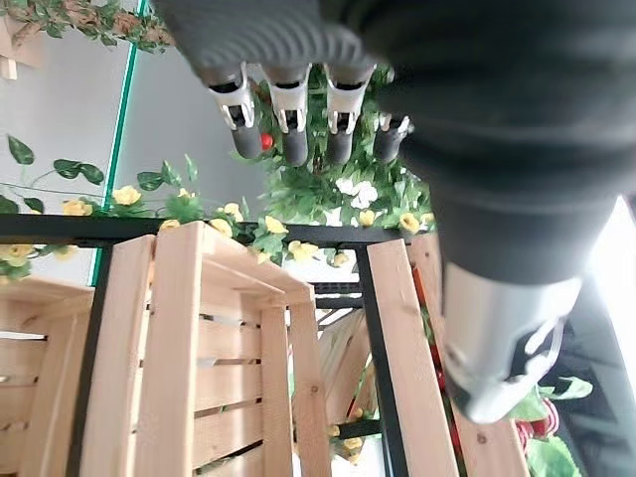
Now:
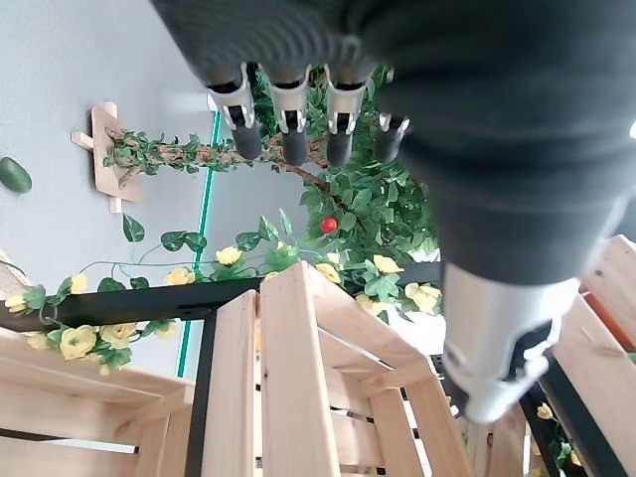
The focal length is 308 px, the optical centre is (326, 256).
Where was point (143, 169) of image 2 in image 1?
[44, 27]
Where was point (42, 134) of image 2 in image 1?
out of view
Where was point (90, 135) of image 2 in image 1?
out of view
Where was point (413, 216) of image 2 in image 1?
hidden
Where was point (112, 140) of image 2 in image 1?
out of view
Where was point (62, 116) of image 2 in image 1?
out of view
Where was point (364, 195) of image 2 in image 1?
hidden
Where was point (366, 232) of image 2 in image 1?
hidden
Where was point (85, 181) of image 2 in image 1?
out of view
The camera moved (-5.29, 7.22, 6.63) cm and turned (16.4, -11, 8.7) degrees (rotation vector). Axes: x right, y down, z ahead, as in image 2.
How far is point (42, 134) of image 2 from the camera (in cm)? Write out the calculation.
In image 1: out of view, so can't triangulate
Depth by eye ≈ 101.4 cm
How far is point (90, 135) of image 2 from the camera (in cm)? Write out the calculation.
In image 1: out of view, so can't triangulate
Depth by eye ≈ 125.6 cm
